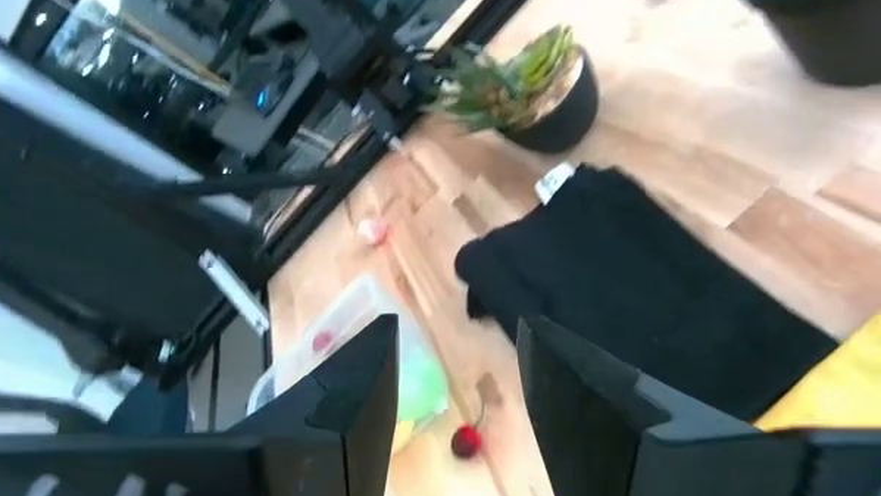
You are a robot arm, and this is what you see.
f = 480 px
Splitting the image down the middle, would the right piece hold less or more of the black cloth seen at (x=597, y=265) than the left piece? More.
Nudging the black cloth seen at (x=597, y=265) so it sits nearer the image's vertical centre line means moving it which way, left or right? Left.
